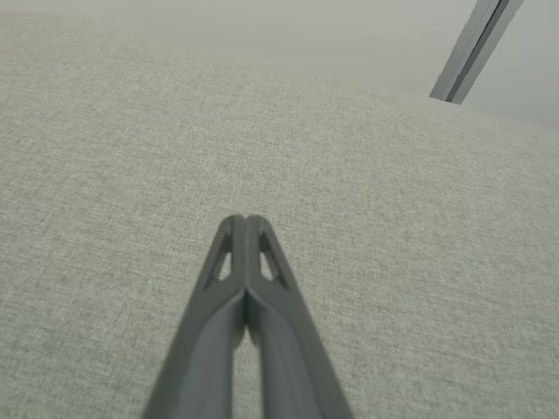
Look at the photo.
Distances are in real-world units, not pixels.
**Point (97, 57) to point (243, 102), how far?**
5.1 inches

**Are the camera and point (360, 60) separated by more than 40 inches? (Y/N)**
N

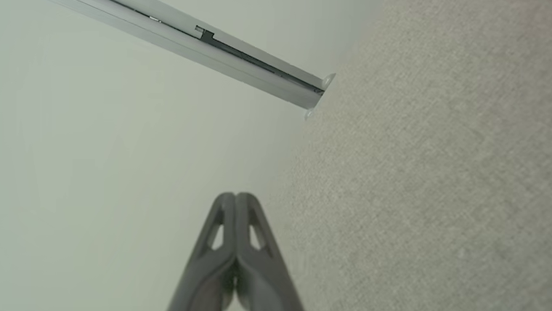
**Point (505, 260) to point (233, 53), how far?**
23.3 inches

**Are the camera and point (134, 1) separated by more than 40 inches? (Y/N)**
N

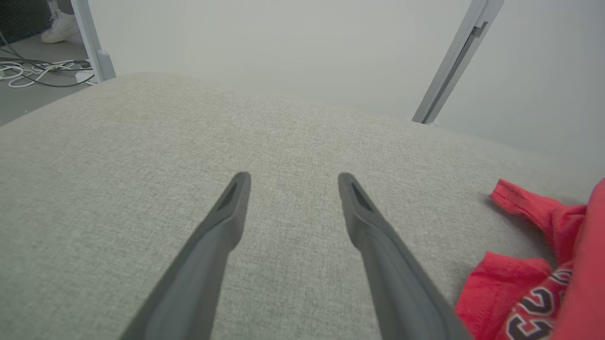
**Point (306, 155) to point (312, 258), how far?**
4.2 inches

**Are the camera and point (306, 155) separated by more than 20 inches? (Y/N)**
N

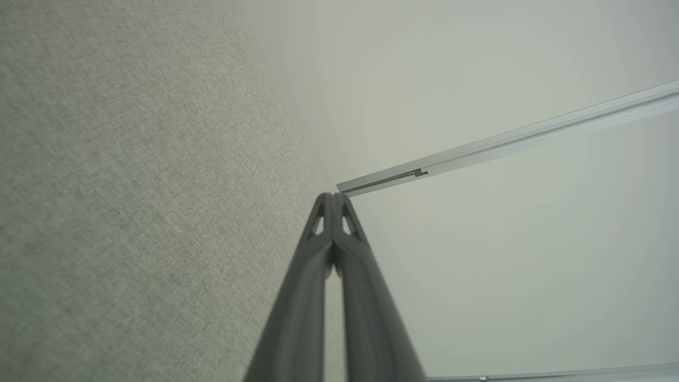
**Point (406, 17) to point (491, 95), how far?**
10.3 inches

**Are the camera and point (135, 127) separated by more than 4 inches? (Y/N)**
Y

